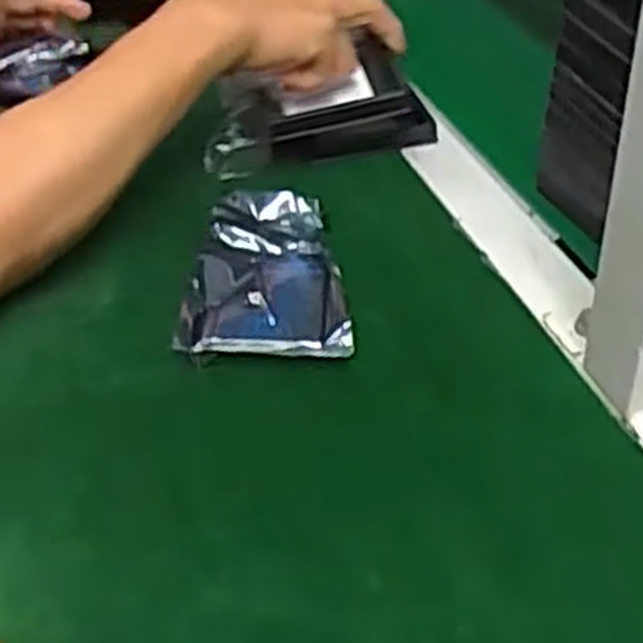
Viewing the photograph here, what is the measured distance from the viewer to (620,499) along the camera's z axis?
1.412 feet

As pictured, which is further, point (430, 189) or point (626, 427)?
point (430, 189)

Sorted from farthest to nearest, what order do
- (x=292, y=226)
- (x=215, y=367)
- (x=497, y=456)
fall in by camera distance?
(x=292, y=226)
(x=215, y=367)
(x=497, y=456)

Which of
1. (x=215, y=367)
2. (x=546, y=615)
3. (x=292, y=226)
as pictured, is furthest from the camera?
(x=292, y=226)

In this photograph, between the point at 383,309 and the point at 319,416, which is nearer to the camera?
the point at 319,416

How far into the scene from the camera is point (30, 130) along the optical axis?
1.607 ft

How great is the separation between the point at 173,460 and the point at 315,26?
28.6 centimetres

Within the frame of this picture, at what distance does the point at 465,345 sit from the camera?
1.697 ft

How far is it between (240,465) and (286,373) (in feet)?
0.215

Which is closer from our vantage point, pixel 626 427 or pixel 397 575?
pixel 397 575

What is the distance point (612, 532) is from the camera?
16.39 inches

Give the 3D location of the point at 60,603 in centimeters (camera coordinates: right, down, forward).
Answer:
(-10.0, 10.9, 39.0)

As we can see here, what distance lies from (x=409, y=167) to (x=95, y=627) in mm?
373

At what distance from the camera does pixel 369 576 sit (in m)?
0.399

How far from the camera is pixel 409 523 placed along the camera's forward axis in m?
0.417

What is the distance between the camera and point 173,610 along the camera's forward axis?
38.9 centimetres

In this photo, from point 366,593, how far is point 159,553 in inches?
3.32

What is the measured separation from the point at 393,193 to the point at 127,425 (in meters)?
0.244

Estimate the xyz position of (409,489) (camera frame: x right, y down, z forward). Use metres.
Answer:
(0.037, 0.070, 0.433)

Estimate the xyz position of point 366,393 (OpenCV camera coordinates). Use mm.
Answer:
(21, 34, 487)

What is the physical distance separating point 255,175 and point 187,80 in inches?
4.53

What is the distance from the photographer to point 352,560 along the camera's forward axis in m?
0.405

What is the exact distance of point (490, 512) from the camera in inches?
16.66
